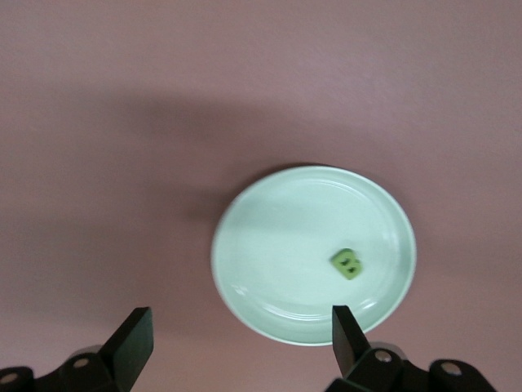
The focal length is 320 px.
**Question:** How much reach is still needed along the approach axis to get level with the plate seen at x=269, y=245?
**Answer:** 6.5 inches

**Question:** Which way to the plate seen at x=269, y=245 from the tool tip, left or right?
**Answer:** right

